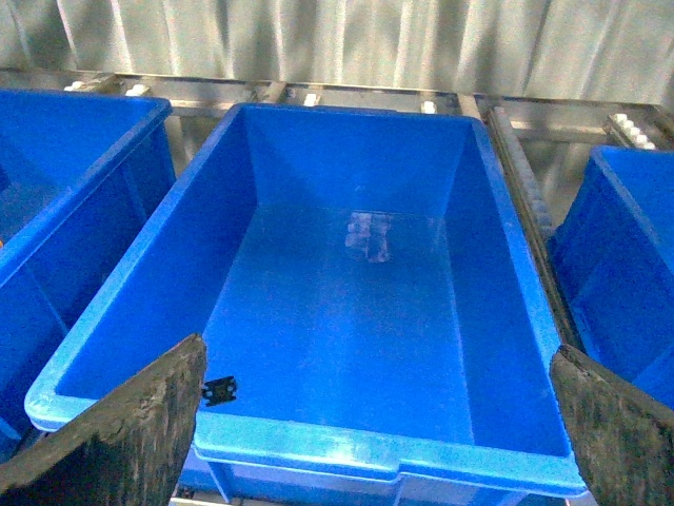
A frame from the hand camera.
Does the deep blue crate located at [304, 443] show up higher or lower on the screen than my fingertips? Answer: lower
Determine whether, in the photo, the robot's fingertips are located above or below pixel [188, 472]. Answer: above
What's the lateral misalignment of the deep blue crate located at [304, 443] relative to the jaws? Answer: 2.6 cm to the left
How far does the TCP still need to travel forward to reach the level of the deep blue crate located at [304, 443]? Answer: 7.2 cm
